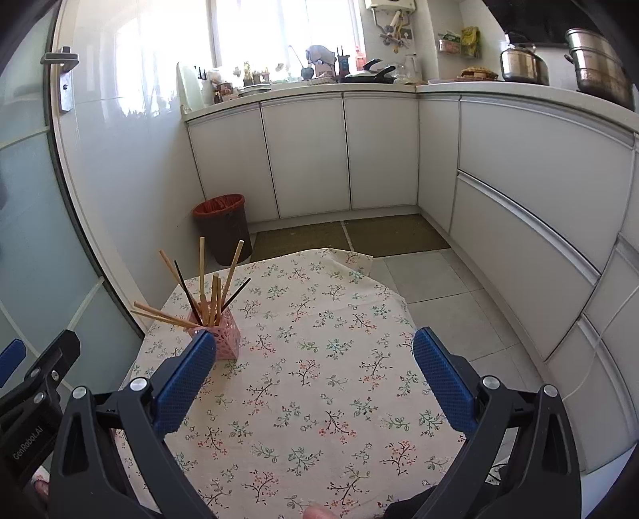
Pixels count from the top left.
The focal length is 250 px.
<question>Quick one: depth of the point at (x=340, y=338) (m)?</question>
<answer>0.460 m from the camera.</answer>
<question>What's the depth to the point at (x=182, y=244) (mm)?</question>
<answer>993 mm or so.</answer>
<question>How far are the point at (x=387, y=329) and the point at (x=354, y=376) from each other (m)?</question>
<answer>0.124 m</answer>
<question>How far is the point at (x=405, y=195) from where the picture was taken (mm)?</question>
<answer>1318 mm from the camera.</answer>
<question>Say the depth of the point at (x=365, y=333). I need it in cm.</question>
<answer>That's 46.0 cm.</answer>
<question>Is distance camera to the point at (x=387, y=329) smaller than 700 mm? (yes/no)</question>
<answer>yes</answer>
